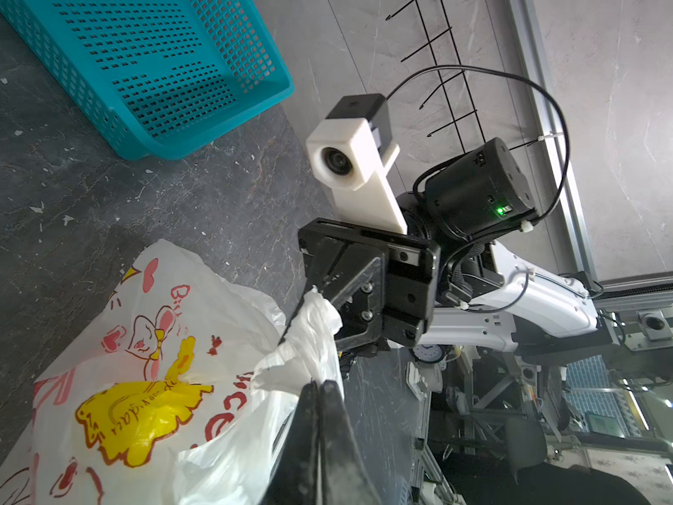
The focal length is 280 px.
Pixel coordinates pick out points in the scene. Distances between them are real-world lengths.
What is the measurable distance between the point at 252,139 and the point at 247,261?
242mm

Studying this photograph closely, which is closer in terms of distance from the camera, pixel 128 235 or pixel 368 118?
pixel 368 118

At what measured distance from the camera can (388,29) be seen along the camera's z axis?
0.586 meters

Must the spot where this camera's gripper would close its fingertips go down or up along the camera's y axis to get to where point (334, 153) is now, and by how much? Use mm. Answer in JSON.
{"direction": "up", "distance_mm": 99}

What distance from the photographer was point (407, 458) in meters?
0.803

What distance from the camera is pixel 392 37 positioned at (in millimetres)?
592

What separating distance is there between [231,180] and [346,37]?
0.412m

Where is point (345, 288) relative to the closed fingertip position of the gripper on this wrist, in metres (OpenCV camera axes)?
(0.010, -0.028, 0.067)

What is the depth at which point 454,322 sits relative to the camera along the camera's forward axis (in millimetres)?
471

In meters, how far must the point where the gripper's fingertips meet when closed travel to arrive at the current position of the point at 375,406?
0.703

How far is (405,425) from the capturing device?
834mm

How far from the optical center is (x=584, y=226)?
0.646 m

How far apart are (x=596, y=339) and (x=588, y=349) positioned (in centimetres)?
1.9

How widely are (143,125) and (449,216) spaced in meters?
0.406

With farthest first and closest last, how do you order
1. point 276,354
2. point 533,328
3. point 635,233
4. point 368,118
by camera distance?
point 635,233 → point 533,328 → point 368,118 → point 276,354

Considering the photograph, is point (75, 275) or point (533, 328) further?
point (533, 328)

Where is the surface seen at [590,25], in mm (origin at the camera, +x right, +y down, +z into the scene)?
(434, -364, 496)

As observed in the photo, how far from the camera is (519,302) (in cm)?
34.9

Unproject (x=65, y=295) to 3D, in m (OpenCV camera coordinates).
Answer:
(-0.274, 0.040, 0.270)

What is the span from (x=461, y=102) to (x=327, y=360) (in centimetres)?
66.2

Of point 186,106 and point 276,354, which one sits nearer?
point 276,354

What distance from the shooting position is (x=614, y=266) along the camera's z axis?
68.5 centimetres

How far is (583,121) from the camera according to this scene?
56.6 centimetres

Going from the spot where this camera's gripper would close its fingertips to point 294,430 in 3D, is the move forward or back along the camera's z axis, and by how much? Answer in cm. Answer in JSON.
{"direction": "back", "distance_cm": 2.2}

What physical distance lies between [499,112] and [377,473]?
2.591 feet

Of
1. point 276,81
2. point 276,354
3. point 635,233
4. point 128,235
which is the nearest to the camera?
point 276,354

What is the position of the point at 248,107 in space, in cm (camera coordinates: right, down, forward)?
(-13.1, -20.1, 40.5)
